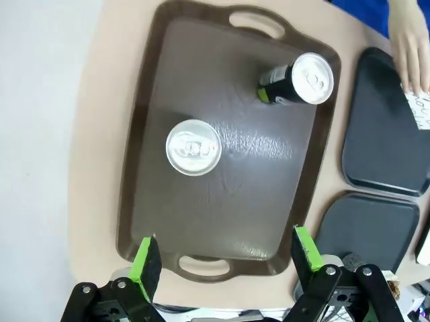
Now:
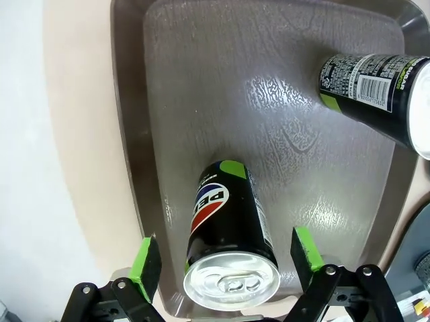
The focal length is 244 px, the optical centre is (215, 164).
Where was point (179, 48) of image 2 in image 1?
[183, 48]
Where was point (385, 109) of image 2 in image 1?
[283, 78]
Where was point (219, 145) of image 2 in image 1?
[191, 110]
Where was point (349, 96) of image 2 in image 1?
[271, 83]
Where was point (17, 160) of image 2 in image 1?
[38, 93]
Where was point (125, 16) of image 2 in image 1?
[161, 21]
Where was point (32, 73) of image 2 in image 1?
[82, 35]
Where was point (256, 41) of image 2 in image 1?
[226, 55]
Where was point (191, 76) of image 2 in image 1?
[185, 65]
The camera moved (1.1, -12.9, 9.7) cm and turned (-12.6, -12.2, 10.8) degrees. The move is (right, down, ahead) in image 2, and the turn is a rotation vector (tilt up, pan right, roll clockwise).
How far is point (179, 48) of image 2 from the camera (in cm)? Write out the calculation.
In image 1: (183, 48)
Lens distortion: too large to triangulate
Depth ~ 18.1 cm
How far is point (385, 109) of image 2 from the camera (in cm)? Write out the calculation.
In image 1: (283, 78)
Lens distortion: too large to triangulate
Depth ~ 9.9 cm
